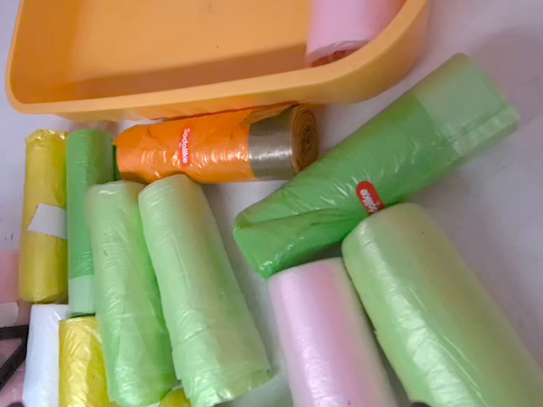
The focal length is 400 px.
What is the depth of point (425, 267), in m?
0.184
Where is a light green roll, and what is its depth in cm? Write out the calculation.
Location: (217, 343)
Opposite edges: (152, 183), (234, 397)
Size in pixels = sqrt((234 - 152)^2 + (397 - 183)^2) = 229 px
Real size: about 13.6 cm
Depth = focal length * real size / size in pixels = 400 * 13.6 / 229 = 23.8 cm
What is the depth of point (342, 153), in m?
0.216
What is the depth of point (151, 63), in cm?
37.2
